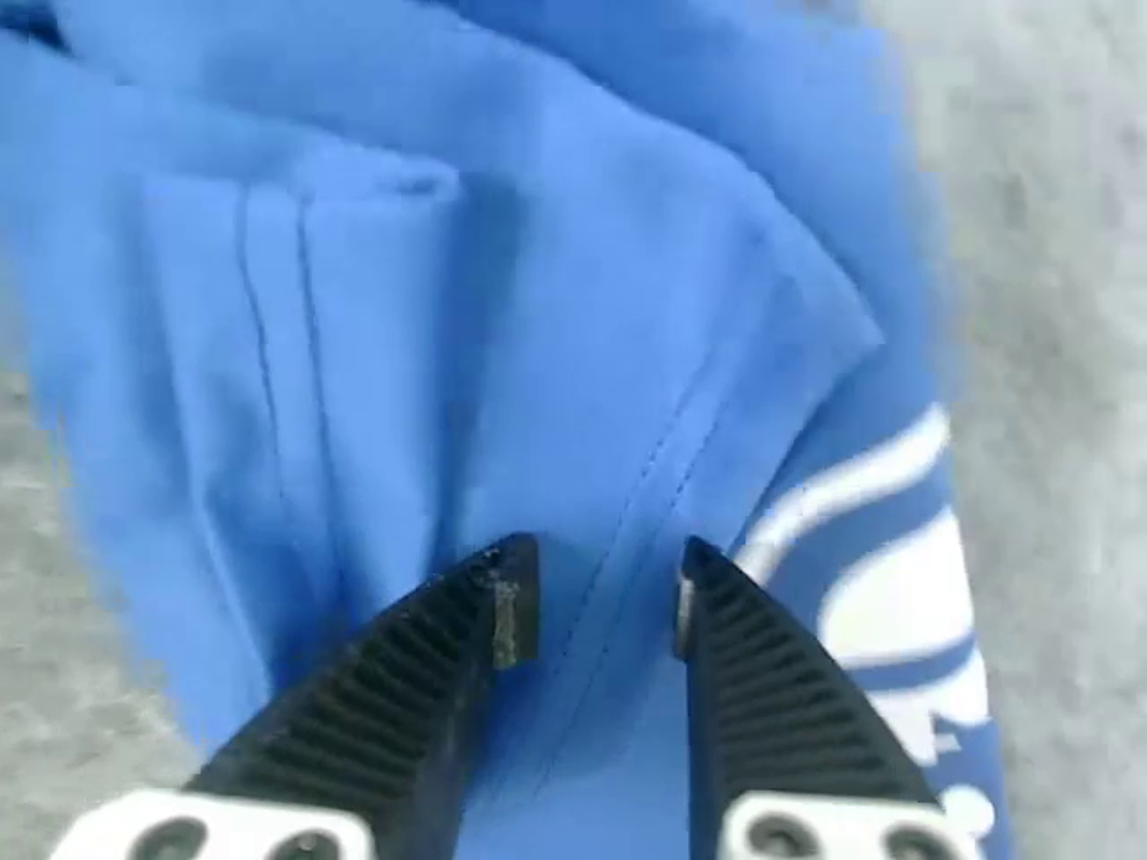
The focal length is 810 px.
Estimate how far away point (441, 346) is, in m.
0.12
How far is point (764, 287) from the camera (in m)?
0.12
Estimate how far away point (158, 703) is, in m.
0.13
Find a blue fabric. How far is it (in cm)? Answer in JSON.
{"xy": [592, 269], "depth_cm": 11.9}
